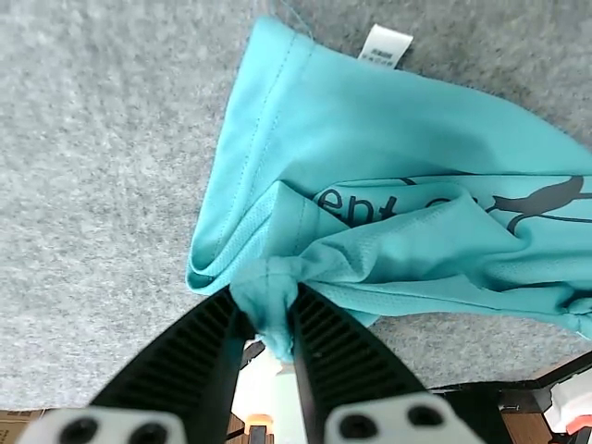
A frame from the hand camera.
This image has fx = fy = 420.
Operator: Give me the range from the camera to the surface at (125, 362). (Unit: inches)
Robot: about 10.4 inches
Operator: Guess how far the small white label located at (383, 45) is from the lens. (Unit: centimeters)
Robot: about 13.3 centimeters
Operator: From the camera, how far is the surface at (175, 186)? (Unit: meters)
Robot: about 0.178 meters
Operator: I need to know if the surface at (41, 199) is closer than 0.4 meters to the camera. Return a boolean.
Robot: true
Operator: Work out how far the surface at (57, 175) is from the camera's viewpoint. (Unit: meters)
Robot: about 0.174 meters
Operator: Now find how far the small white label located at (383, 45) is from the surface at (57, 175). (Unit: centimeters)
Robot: about 13.6 centimeters
